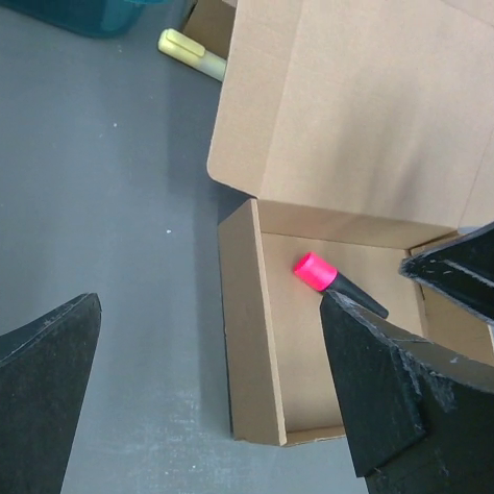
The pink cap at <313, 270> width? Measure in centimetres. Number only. 3.6
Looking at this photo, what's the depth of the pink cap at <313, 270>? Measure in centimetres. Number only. 38.0
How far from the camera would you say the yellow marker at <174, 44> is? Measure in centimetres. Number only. 39.8
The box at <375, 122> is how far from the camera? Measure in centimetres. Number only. 34.0
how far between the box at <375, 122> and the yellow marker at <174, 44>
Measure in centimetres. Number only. 20.6
